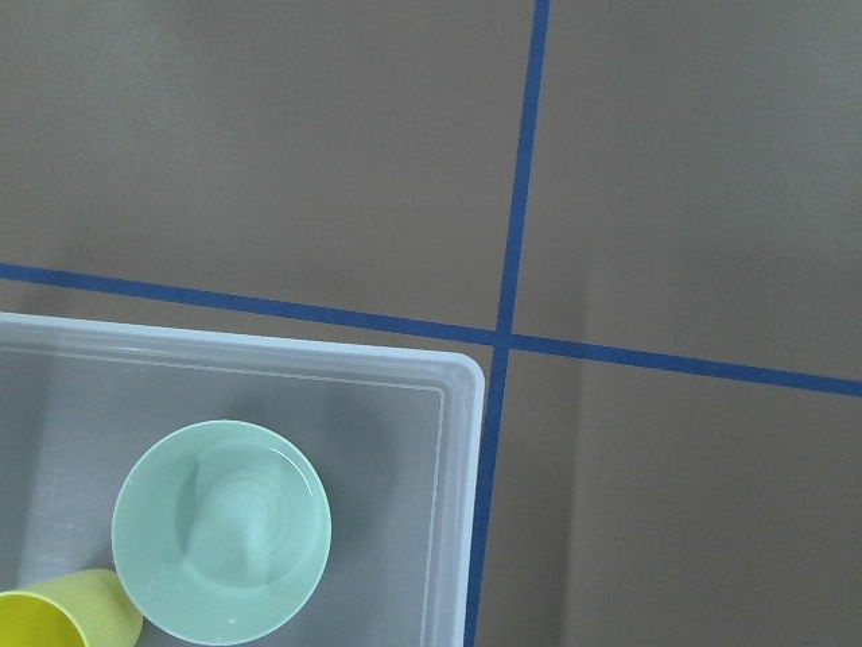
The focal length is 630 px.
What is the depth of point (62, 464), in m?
0.385
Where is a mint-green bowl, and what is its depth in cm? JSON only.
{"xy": [222, 530], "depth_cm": 38.2}
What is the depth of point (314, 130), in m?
0.413
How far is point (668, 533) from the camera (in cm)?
38.8
